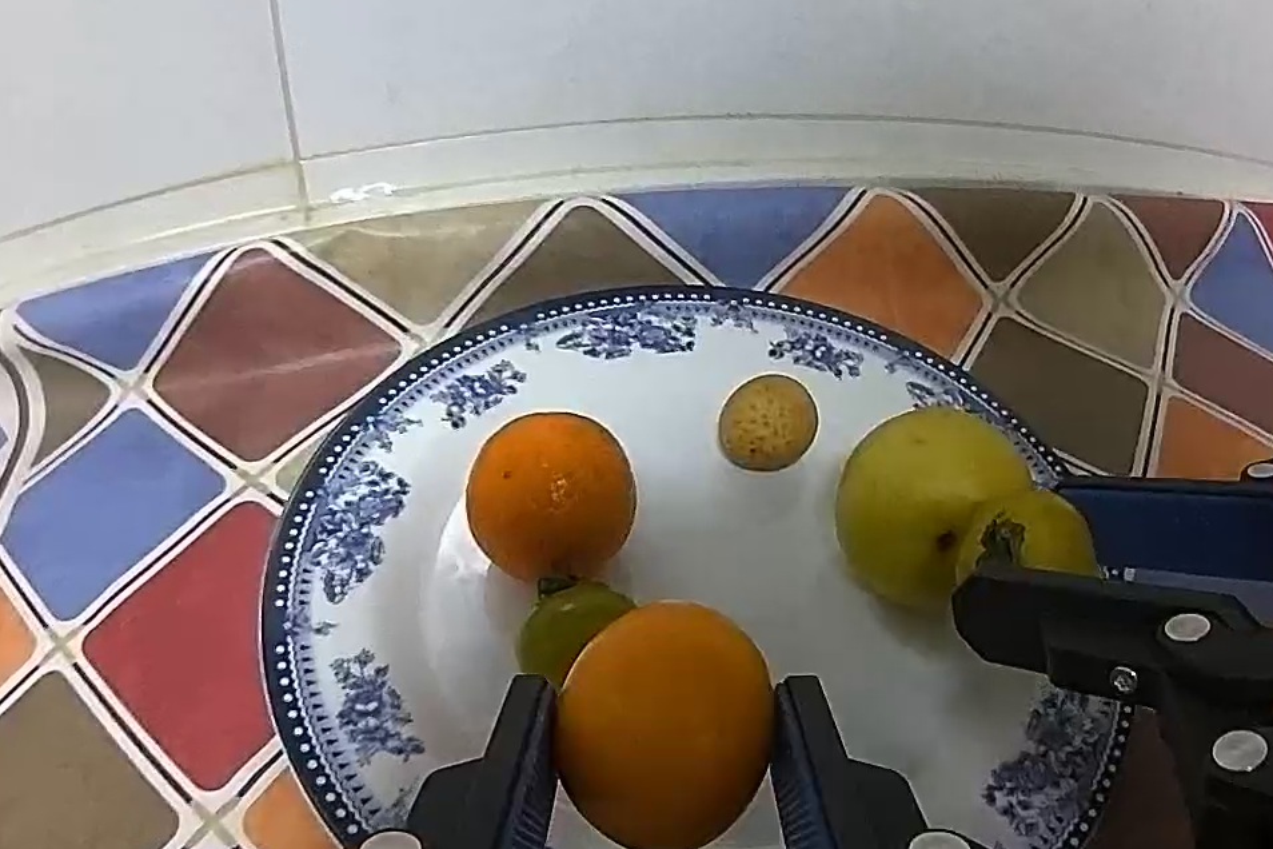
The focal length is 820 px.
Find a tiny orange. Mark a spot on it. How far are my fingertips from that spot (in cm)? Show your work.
Where the fingertips would meet: at (661, 704), depth ≈ 13.1 cm
Tiny orange: at (550, 490), depth ≈ 18.0 cm
Ahead = object depth − fingertip depth = 18.0 − 13.1 = 4.9 cm
Right of the fingertips ≈ -2.5 cm
Down from the fingertips ≈ -3.5 cm
Total distance = √(ahead² + right² + down²) = √(4.9² + (-2.5)² + (-3.5)²) = 6.5 cm
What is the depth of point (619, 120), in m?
0.267
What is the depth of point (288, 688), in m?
0.162
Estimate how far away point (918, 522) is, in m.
0.176
